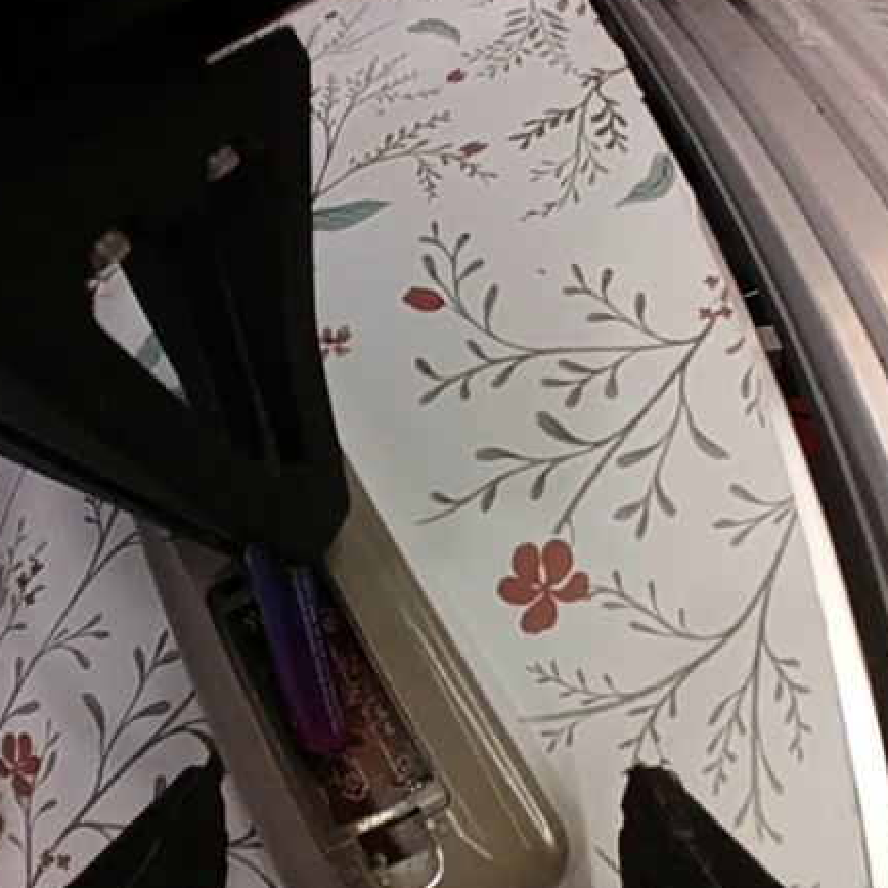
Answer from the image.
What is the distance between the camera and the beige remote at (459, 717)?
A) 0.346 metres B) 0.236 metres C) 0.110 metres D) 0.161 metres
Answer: C) 0.110 metres
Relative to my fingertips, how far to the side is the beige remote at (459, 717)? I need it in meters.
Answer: Right by 0.006 metres.
